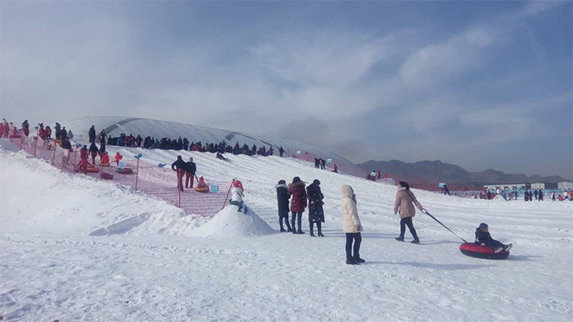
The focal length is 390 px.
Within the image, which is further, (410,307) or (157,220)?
(157,220)

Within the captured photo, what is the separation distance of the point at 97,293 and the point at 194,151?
1088 inches

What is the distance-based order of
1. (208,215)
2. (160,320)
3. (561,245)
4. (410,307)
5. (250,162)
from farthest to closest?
1. (250,162)
2. (208,215)
3. (561,245)
4. (410,307)
5. (160,320)

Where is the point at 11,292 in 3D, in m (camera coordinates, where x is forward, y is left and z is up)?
(4.06, 2.86, -1.37)

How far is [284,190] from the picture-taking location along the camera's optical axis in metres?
9.79

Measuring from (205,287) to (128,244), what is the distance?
3.58 meters

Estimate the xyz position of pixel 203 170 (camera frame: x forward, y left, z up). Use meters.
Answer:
(23.47, 5.00, -0.59)

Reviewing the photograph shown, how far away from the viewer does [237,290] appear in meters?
4.68

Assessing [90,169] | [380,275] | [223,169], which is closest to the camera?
[380,275]

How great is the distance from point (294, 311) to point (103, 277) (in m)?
2.52

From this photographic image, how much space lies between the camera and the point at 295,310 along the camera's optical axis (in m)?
4.11

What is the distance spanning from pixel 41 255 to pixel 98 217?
482 centimetres

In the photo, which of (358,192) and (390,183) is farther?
(390,183)

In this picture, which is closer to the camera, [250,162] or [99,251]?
[99,251]

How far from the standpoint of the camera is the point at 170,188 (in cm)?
1446

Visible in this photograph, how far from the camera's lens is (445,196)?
24.7 meters

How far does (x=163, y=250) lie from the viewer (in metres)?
7.05

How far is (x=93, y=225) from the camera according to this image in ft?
32.8

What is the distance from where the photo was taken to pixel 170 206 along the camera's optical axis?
11383 mm

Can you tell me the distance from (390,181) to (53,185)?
28263mm

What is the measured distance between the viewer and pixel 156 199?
12.3m

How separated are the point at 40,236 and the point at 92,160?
33.7 ft

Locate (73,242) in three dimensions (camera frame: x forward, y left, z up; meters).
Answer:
(7.60, 4.15, -1.59)
